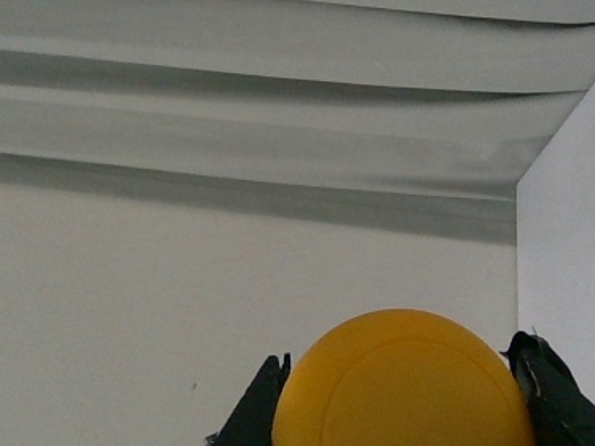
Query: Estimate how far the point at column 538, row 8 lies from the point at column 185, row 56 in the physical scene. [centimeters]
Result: Approx. 32 cm.
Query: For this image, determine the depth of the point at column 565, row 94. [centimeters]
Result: Approx. 67 cm.
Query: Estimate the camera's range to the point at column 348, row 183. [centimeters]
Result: Approx. 86 cm.
